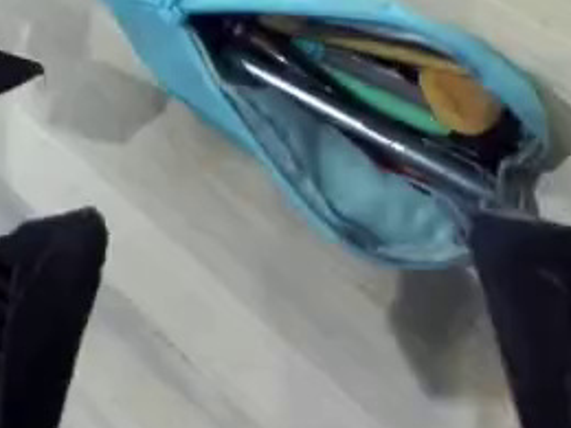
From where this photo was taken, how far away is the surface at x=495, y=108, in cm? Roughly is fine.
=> 35cm or so.
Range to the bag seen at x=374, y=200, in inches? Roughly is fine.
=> Somewhere near 13in.
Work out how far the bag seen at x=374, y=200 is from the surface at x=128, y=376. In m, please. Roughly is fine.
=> They're about 0.21m apart.
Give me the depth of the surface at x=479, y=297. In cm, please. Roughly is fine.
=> 38cm or so.
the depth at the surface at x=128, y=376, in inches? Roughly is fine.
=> It's 19in away.
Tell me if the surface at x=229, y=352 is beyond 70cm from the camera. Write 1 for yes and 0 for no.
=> 0
